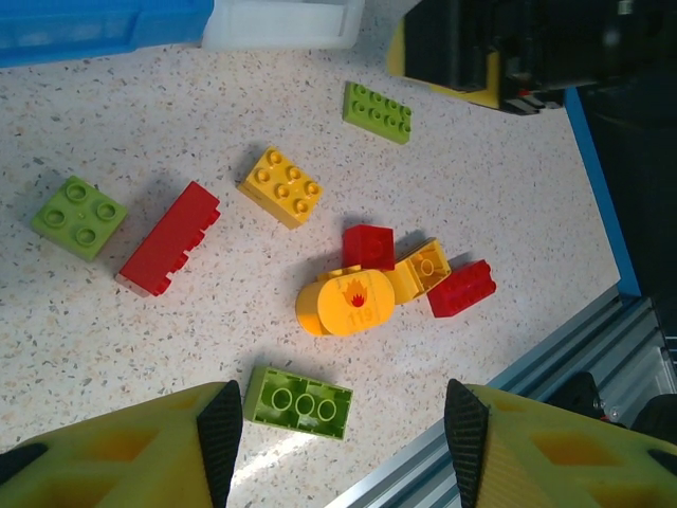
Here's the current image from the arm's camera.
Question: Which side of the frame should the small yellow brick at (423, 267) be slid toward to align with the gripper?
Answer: left

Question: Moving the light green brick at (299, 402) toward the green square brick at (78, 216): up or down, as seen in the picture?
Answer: up

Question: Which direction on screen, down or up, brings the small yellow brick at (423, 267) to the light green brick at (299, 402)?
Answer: down

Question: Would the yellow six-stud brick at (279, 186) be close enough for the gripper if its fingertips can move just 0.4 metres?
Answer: yes

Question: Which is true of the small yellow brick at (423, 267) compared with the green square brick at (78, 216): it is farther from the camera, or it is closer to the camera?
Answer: farther

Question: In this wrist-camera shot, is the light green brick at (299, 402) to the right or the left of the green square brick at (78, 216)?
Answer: right

